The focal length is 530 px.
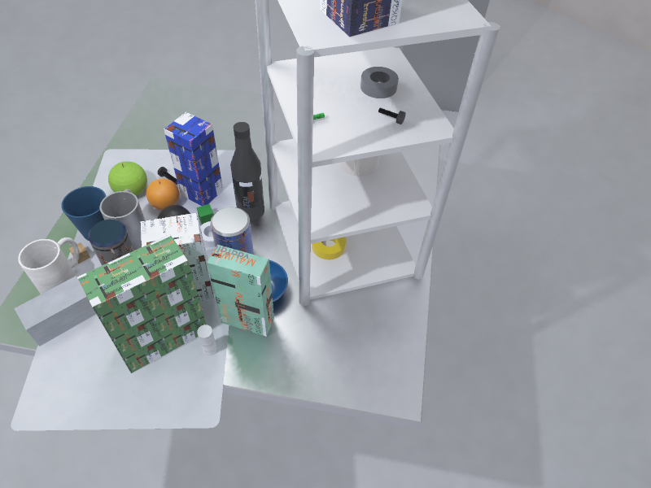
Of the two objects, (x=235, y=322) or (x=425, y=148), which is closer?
(x=235, y=322)

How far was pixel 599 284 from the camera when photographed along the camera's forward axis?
1.955 meters

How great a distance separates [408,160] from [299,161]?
607 millimetres

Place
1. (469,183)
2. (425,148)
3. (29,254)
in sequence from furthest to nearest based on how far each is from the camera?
(469,183) → (425,148) → (29,254)

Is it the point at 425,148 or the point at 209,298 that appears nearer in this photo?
the point at 209,298

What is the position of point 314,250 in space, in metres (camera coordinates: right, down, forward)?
(-0.022, 0.012, 1.078)

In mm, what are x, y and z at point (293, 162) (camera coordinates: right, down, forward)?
(-60, -154, 1000)

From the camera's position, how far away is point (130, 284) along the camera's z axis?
2.551ft

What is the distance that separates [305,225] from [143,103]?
78.6cm

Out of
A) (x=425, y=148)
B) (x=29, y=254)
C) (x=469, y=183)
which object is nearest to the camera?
(x=29, y=254)

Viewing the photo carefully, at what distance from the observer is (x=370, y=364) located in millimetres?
947

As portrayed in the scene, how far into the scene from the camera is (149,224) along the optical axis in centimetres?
90.2

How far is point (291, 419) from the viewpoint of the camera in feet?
5.261

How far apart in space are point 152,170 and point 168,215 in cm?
22.8

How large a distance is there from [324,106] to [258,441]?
1097 mm

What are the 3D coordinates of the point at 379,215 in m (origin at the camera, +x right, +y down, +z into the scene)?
(0.094, -0.050, 0.924)

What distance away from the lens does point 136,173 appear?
113.6 cm

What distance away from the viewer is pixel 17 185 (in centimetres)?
216.6

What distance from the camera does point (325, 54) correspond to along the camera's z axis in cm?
62.1

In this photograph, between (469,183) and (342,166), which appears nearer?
(342,166)

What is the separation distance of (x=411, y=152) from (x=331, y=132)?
557 mm

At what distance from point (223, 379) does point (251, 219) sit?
0.365m

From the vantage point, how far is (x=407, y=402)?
906 mm
